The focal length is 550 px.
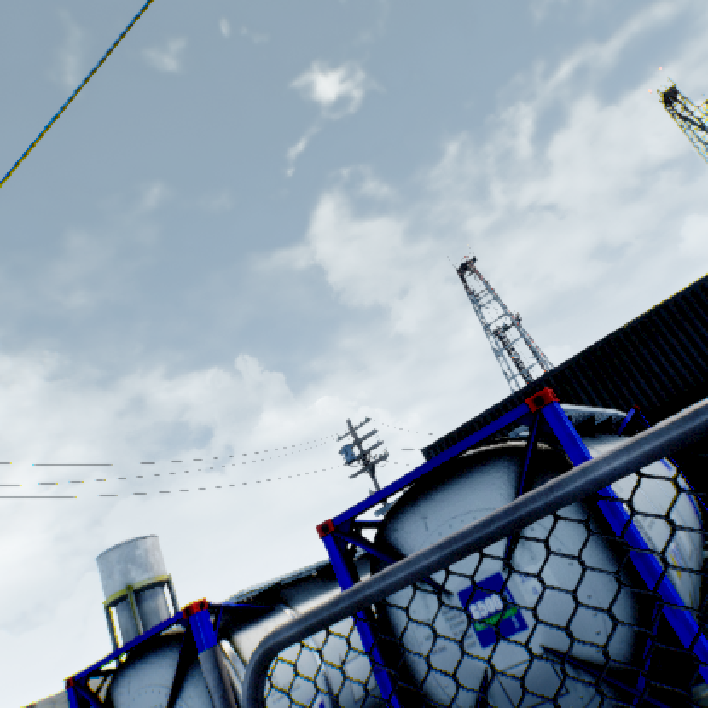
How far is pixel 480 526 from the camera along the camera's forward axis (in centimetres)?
135

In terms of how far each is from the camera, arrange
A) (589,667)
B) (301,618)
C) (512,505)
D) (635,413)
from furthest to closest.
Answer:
(635,413), (589,667), (301,618), (512,505)

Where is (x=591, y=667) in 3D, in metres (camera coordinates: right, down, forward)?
(1.96, 2.58, 4.48)

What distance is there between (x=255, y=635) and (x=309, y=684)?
39.7 inches

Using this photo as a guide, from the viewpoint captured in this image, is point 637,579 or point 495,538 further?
point 637,579

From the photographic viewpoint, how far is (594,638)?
14.9ft

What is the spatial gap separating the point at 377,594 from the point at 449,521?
4.10 m

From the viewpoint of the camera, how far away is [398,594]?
5.64 meters

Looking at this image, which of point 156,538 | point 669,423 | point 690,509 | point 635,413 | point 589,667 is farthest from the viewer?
point 156,538

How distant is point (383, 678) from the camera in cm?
551

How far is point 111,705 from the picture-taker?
7.95m

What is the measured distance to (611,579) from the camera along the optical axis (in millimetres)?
4562

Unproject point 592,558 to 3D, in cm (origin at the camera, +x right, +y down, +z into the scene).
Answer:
(206, 176, 465)

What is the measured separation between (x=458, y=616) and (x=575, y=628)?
1.05m

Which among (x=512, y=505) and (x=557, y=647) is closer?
(x=512, y=505)

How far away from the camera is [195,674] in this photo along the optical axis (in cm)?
715

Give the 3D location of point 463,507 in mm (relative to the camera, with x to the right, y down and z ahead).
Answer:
(1084, 1497, 5326)

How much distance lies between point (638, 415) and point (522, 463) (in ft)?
21.8

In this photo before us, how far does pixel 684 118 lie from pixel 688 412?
7293 cm

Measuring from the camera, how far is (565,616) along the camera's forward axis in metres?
4.64

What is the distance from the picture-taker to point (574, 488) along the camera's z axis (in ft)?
4.05

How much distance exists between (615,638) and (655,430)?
425cm
